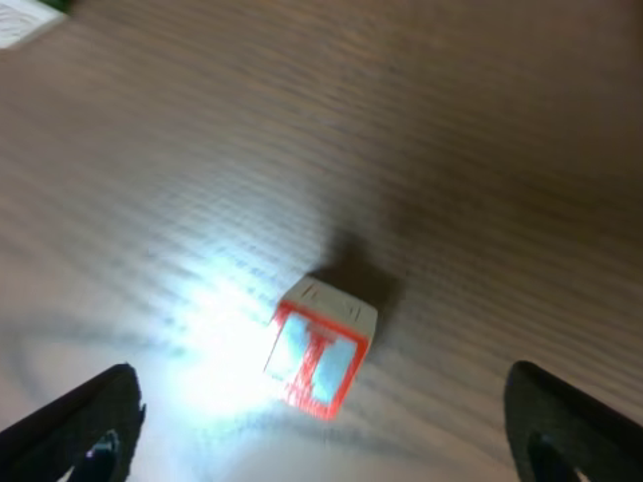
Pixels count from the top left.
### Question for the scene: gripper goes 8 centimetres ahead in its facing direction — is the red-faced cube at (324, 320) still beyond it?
no

